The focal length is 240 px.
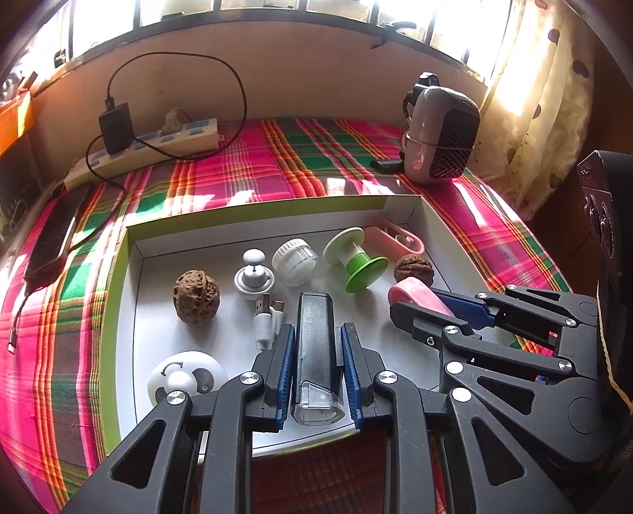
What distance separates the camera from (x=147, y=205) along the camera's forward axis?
19.8 cm

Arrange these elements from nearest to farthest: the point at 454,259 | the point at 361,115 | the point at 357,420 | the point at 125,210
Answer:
the point at 357,420 → the point at 454,259 → the point at 125,210 → the point at 361,115

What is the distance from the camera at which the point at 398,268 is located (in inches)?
6.45

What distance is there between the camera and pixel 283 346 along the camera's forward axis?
0.098 meters

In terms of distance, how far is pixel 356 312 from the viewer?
0.157 metres

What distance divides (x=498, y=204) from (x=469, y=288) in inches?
10.60

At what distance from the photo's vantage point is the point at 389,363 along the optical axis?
138 millimetres

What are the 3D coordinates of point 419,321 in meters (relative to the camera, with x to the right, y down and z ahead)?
(0.057, 0.029, 0.124)

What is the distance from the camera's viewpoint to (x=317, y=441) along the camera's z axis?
0.263 ft

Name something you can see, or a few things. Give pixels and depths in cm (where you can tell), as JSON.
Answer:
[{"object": "black charger", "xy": [150, 146], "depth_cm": 23.2}, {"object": "white knob", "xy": [253, 272], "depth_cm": 14.1}, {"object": "green-and-white spool", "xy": [356, 260], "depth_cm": 15.1}, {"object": "clear cap", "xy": [294, 260]}, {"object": "dark phone", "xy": [54, 241]}, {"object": "white round disc", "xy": [183, 379], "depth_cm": 9.4}]

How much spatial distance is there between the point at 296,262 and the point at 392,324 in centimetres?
7.6

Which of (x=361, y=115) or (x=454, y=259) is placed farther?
(x=361, y=115)

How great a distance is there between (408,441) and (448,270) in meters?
0.159

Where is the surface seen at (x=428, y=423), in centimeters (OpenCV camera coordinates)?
(3.7, 5.2, 6.3)

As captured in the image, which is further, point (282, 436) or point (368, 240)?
point (368, 240)

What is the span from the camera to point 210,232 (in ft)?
0.533

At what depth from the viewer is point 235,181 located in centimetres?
23.5

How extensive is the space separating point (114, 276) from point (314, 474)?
0.522 feet
